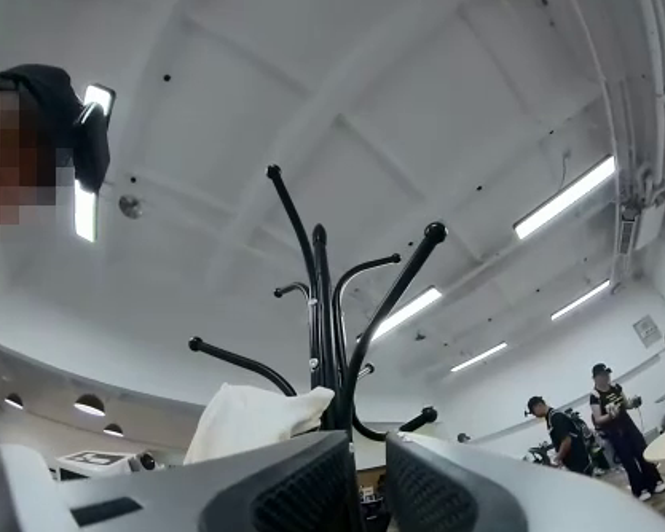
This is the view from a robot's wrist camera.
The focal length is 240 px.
> Do you think the surface at [578, 198] or the surface at [482, 242] is closer to the camera?
the surface at [578, 198]
> How far apart are the surface at [586, 263] and the surface at [281, 311] in real space, point to point?
525 cm
> Order the surface at [549, 367] and the surface at [499, 196] by distance to the camera: which is closest?
the surface at [499, 196]
> distance from camera to the surface at [281, 311]?
374 cm
